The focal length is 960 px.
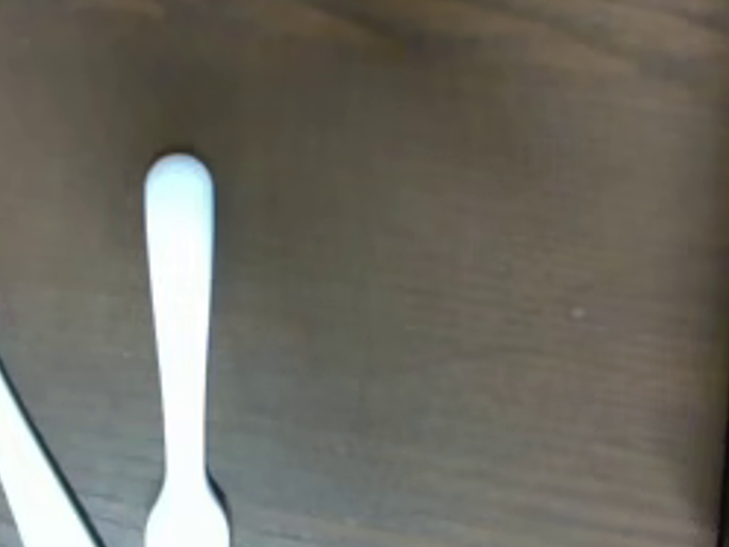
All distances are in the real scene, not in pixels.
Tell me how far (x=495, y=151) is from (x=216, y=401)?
12.4cm

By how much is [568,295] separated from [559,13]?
3.77 inches

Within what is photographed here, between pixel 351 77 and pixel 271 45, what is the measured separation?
29 mm

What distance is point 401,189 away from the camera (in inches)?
12.68

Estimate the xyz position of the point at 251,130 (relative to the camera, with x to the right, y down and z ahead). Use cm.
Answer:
(-3.8, -4.7, 31.6)

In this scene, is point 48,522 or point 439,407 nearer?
point 48,522

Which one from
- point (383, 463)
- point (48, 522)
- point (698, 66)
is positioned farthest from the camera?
point (698, 66)

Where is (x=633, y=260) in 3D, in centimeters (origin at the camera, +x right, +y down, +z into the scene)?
(8.7, -0.4, 33.2)

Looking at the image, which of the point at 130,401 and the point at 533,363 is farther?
the point at 533,363

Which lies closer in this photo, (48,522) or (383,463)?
(48,522)

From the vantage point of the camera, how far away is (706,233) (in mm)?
337

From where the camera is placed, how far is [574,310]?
327 millimetres

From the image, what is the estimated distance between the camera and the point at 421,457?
314 millimetres

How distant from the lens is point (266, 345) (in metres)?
0.309

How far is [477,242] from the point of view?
324 millimetres

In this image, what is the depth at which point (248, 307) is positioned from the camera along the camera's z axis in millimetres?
310

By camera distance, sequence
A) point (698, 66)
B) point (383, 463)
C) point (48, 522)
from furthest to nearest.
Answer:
point (698, 66) > point (383, 463) > point (48, 522)

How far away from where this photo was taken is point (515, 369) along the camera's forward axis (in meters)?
0.322

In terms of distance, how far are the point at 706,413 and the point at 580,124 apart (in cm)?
10.4

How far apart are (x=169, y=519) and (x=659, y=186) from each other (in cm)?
19.6

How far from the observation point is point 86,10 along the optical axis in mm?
312

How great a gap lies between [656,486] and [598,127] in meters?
0.120

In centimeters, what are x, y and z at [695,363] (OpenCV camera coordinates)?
(10.7, 3.0, 33.2)
